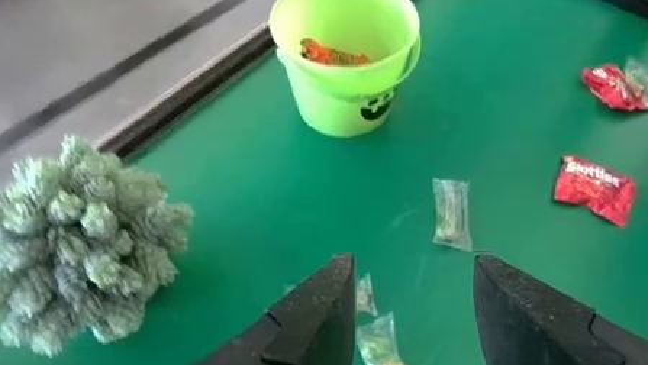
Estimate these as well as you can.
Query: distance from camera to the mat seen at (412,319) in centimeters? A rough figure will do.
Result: About 41 centimetres.
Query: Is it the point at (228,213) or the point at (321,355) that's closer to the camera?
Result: The point at (321,355).
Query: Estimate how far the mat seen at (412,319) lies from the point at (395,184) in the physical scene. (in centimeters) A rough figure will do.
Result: About 14 centimetres.
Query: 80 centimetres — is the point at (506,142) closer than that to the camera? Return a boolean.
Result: True
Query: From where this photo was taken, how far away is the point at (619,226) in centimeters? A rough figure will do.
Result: About 45 centimetres.
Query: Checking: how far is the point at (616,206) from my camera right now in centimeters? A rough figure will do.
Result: About 46 centimetres.
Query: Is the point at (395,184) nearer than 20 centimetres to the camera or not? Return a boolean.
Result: False
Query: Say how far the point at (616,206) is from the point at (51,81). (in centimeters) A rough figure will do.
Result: About 189 centimetres.
